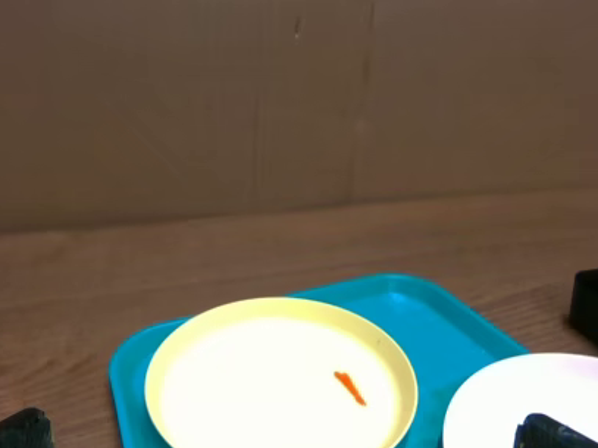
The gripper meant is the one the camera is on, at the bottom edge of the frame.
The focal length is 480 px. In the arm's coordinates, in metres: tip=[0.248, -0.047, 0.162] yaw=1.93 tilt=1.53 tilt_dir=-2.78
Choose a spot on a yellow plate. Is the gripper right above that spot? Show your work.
Yellow plate: at (281, 389)
Where the gripper would land: below the image
Gap right in the image ≈ 0.006 m
Gap up in the image ≈ 0.191 m
Image right, in the arm's axes = (cos(yaw), sin(yaw)) = (cos(1.93), sin(1.93)) = (-0.352, 0.936)
Image up, in the arm's axes = (-sin(yaw), cos(yaw)) = (-0.936, -0.352)
Move = gap right × image right + gap up × image up = 0.006 × (-0.352, 0.936) + 0.191 × (-0.936, -0.352) = (-0.181, -0.062) m
Goal = tip + move = (0.248, -0.047) + (-0.181, -0.062) = (0.067, -0.109) m
Length of the move = √((-0.181)² + (-0.062)²) = 0.191 m
Lined up (within 0.02 m)? 0.191 ≥ 0.02, so no
